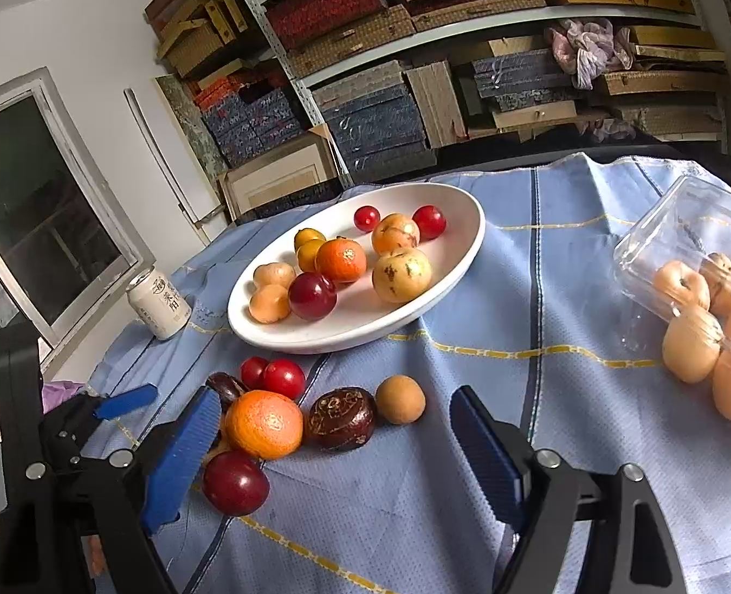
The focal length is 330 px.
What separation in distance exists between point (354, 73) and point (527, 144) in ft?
2.493

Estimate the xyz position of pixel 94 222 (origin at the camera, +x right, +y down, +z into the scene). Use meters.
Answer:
(-1.195, -0.345, 1.092)

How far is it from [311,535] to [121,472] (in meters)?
0.124

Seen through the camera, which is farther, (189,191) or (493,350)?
(189,191)

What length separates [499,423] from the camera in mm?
89

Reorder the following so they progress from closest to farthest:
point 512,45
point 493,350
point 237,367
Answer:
1. point 493,350
2. point 237,367
3. point 512,45

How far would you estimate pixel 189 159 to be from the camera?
4.677ft

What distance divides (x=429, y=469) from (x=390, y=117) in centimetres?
137.0

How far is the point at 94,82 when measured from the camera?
90.7 cm

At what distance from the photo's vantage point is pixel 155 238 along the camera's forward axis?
128.7 cm

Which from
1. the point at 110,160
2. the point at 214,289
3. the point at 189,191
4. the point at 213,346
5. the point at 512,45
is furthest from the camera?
the point at 189,191

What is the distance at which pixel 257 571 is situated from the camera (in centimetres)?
12.9

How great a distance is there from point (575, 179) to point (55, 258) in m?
1.648

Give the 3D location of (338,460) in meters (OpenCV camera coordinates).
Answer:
(-0.014, 0.096, 0.179)

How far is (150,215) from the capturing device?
126.1 centimetres

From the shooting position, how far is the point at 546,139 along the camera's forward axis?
1068 mm

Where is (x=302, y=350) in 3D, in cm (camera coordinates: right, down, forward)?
(-4.4, 3.7, 22.9)

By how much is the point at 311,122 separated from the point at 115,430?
140.8 centimetres

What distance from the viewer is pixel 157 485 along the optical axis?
62mm

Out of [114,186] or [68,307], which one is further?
[114,186]

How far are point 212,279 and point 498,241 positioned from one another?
0.398 metres

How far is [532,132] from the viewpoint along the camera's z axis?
1.076 m
